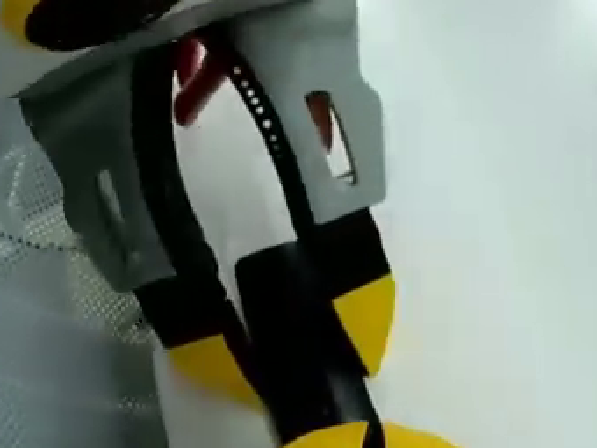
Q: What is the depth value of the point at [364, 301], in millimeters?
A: Roughly 110 mm.
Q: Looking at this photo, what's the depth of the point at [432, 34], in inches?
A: I'd say 9.6 in.
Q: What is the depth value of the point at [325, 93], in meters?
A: 0.086 m or so.
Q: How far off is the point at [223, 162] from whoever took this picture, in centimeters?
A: About 21.2 cm from the camera.
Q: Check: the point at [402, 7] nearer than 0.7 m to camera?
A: Yes
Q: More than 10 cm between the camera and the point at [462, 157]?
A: Yes
